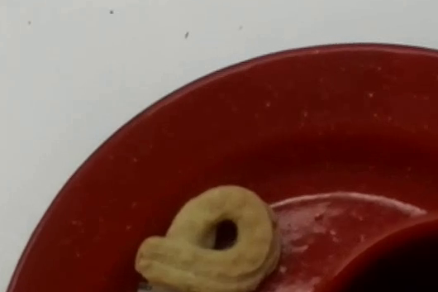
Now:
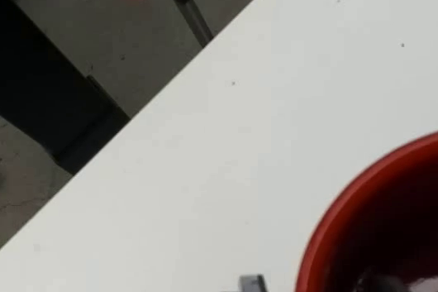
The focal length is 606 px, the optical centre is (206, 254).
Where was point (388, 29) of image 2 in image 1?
[27, 7]
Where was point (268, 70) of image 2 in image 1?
out of view
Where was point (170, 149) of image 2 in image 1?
out of view
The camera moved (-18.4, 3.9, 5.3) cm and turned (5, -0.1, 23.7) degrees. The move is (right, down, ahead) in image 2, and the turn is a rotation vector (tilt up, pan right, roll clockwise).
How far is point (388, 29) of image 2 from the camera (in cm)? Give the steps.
Same point in image 1: (27, 7)
Lens distortion: small
With the camera's turn undone = (27, 7) rotated by (-5, 0.1, -23.7) degrees = (-39, 154)
Shift in x = -39 - 388 = -427 px
Pixels from centre = -39 - 206 = -245 px
Depth = (focal length * move right - pixels from centre * move ahead) / shift = (606 * (-18.4) - (-245) * 5.3) / (-427) = (-11150.4 - (-1298.5)) / (-427) = -9851.9 / (-427) = 23.1 cm
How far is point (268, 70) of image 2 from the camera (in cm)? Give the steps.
Same point in image 1: out of view, so can't triangulate
Depth ~ 24.0 cm
